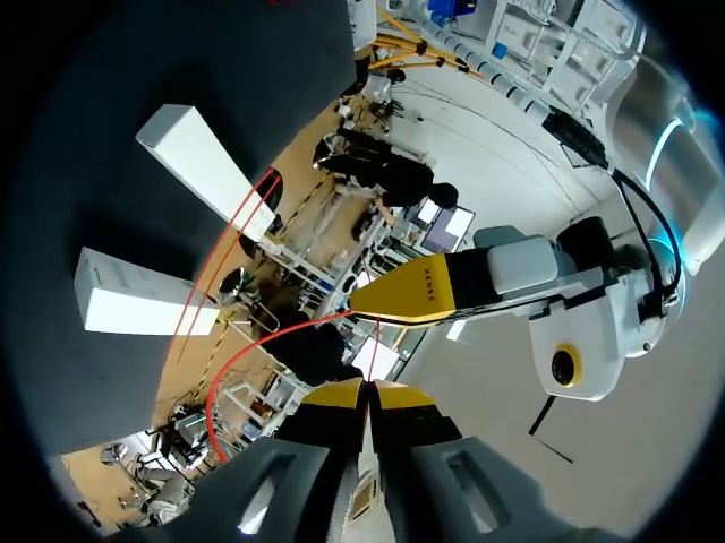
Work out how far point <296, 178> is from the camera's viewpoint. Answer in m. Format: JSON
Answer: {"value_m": 1.76}
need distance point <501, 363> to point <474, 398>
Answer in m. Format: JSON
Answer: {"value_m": 0.54}
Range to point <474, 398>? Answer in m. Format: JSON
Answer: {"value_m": 2.41}
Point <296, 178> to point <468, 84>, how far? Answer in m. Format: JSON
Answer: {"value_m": 1.80}
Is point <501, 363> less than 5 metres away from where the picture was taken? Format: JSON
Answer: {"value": true}
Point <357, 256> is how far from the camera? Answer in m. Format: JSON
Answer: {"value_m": 1.85}
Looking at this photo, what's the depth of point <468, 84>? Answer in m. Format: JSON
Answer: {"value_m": 1.51}
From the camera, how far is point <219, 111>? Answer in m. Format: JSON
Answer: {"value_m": 0.26}
